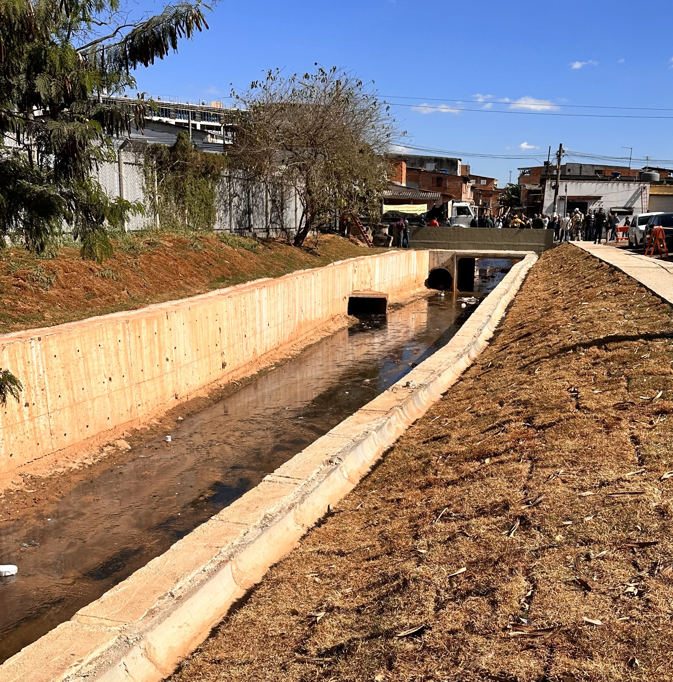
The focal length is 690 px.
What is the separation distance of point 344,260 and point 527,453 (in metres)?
20.3

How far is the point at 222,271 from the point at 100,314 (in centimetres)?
759

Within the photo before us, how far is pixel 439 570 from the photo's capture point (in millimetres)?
4352

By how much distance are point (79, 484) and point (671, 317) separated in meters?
8.03

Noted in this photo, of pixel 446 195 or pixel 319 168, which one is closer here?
pixel 319 168

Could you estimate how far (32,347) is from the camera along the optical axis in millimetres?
8625

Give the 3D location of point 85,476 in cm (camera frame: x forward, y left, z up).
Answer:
(875, 318, -172)

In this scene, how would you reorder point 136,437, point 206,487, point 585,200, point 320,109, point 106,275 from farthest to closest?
point 585,200 → point 320,109 → point 106,275 → point 136,437 → point 206,487

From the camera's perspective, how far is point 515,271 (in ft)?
90.6

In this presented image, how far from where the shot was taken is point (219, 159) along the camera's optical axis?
23750 millimetres

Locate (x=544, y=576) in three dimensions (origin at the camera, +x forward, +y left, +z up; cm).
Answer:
(398, -120, -136)

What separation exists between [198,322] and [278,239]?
16.4m

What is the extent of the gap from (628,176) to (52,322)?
226 ft

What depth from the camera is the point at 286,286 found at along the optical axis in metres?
17.2

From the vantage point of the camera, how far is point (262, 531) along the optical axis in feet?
17.7

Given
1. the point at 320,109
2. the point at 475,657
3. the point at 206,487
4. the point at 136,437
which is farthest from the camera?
the point at 320,109

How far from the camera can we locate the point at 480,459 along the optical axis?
6184mm

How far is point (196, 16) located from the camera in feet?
19.1

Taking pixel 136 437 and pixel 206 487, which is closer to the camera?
pixel 206 487

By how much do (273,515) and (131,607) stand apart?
150 centimetres

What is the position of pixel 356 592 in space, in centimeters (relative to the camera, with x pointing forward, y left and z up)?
(446, -13, -163)

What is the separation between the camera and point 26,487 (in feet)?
26.9

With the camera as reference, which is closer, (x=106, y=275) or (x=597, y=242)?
(x=106, y=275)
